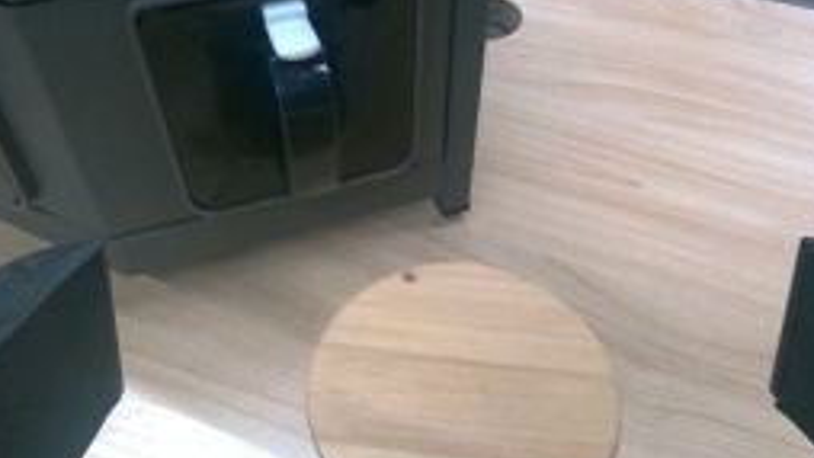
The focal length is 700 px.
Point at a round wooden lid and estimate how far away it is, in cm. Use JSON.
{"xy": [459, 401], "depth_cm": 13.5}
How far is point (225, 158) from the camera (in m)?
0.208
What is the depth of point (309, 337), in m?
0.237
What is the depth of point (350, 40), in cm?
19.4
